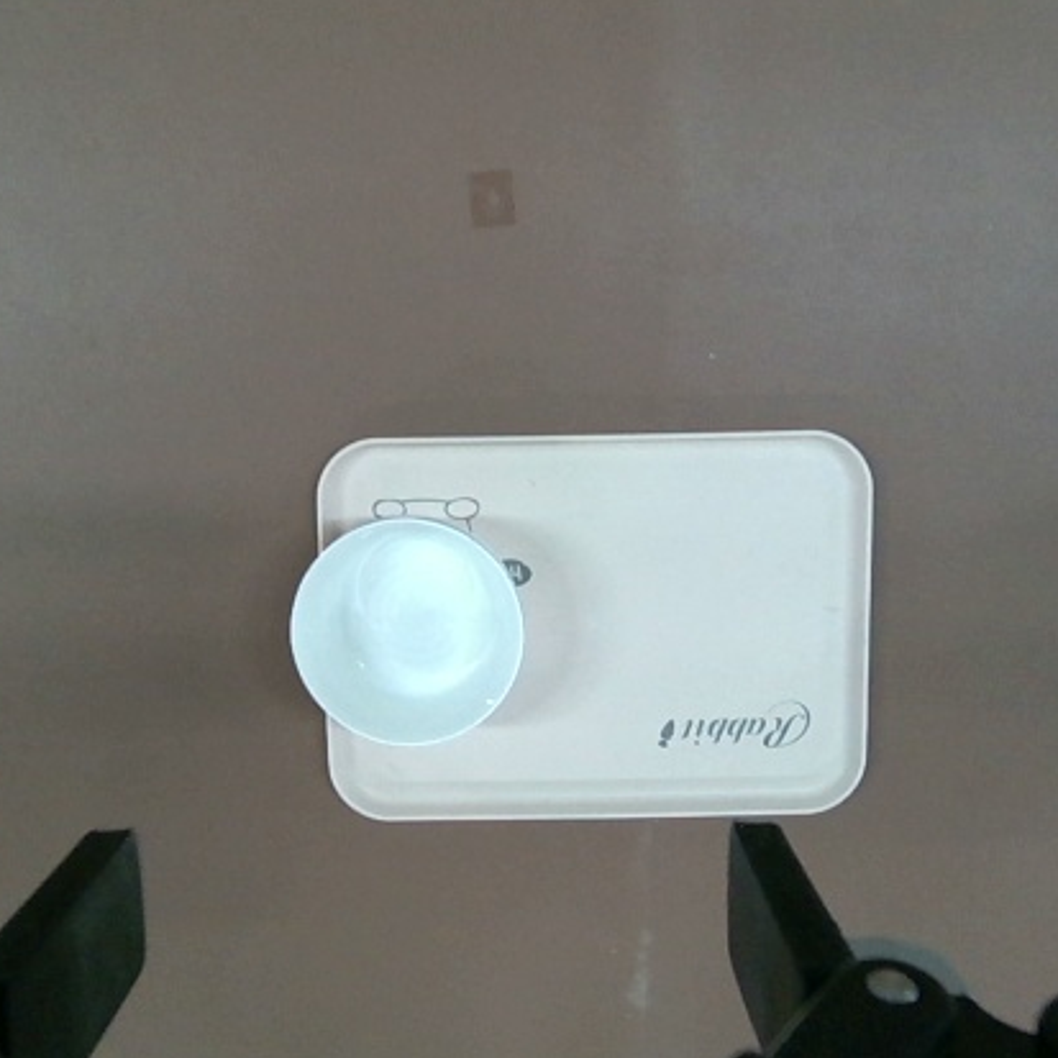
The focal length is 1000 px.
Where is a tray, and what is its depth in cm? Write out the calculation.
Pixel: (690, 567)
Opposite edges: (594, 435), (601, 817)
Size in pixels = √((601 − 594)² + (817 − 435)²) = 382 px
Real size ≈ 22.1 cm
Depth = focal length × real size / size in pixels = 1000 × 22.1 / 382 = 57.9 cm
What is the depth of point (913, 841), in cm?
57.5
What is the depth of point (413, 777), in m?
0.573
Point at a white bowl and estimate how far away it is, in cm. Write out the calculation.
Pixel: (406, 618)
Opposite edges: (290, 632), (521, 632)
Size in pixels = 521 − 290 = 231 px
Real size ≈ 11.9 cm
Depth = focal length × real size / size in pixels = 1000 × 11.9 / 231 = 51.5 cm
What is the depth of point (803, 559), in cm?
55.6
